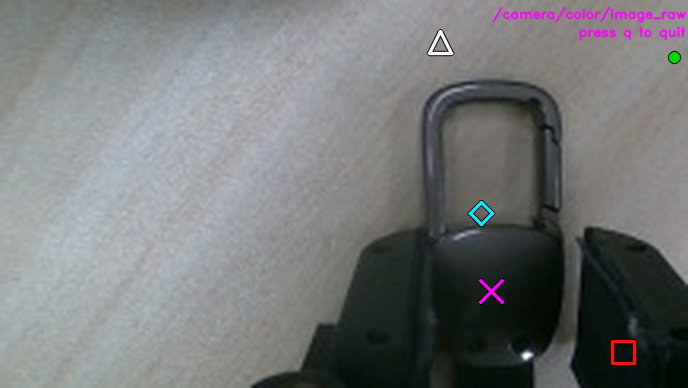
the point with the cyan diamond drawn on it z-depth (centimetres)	10.8
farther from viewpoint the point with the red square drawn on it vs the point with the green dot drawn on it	point with the green dot drawn on it
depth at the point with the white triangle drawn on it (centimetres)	10.7
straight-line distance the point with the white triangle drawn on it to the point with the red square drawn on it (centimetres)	5.5
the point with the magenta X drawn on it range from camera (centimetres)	8.7
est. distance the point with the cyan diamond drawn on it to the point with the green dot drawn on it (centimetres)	4.0
